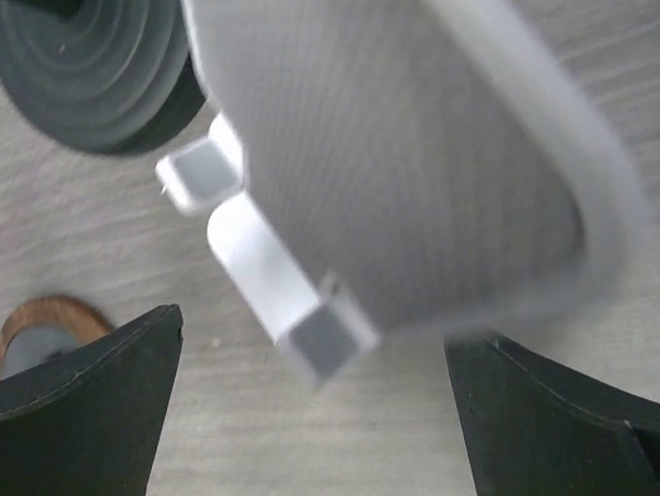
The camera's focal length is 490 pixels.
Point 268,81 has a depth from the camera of three inches.
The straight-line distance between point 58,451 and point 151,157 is five inches.
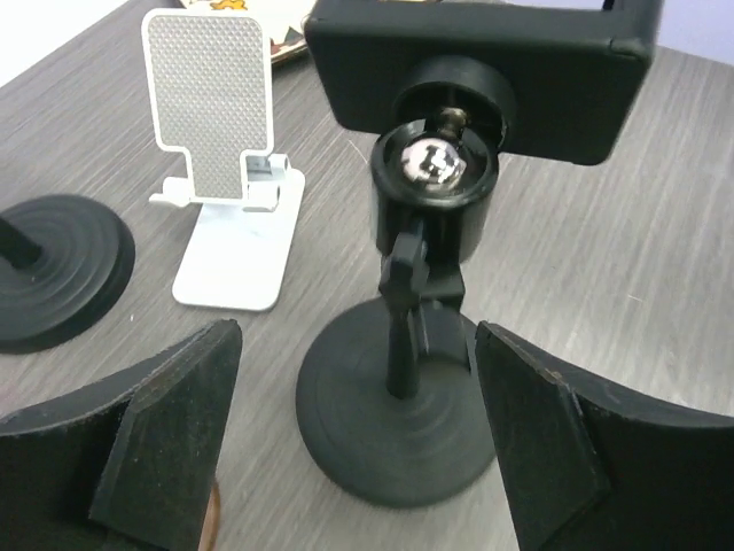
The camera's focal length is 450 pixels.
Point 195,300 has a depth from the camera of eleven inches.
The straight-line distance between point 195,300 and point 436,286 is eight inches.
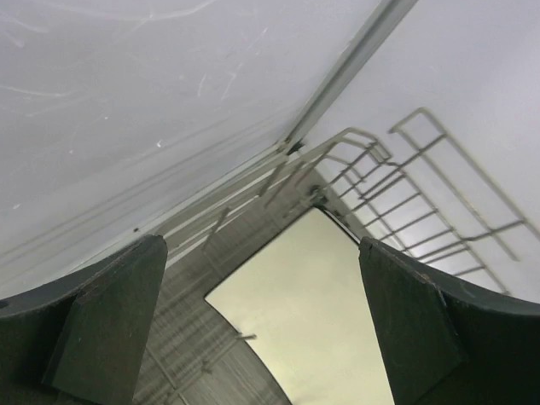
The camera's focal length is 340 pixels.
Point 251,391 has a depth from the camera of fifteen inches.
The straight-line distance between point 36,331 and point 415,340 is four inches.
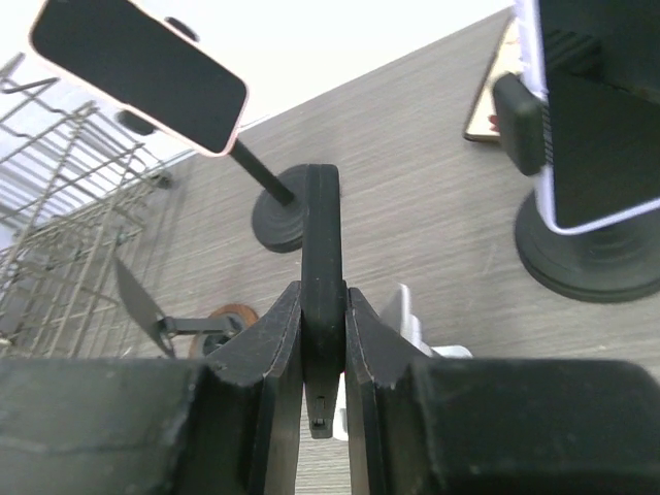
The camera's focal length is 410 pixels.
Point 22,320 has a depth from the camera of twenty-five inches.
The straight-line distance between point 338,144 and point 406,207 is six inches.
